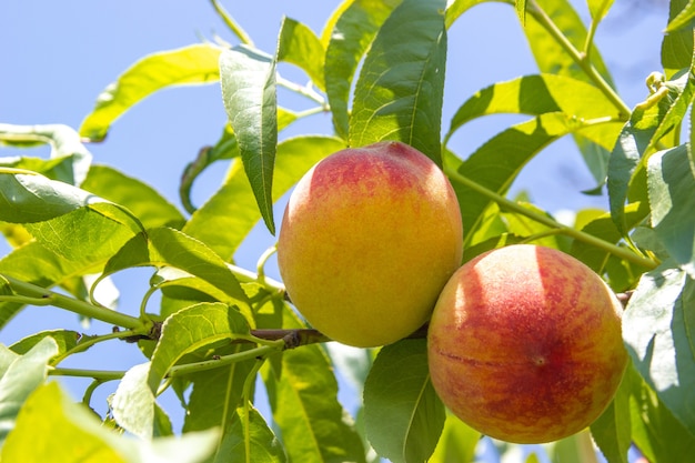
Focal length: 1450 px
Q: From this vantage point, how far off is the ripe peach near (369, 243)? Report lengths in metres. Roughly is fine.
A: 0.51 m.
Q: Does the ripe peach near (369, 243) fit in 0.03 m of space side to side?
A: No.
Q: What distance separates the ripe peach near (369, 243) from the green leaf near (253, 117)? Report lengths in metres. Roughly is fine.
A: 0.06 m.
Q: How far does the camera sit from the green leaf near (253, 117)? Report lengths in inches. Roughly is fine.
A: 21 in.
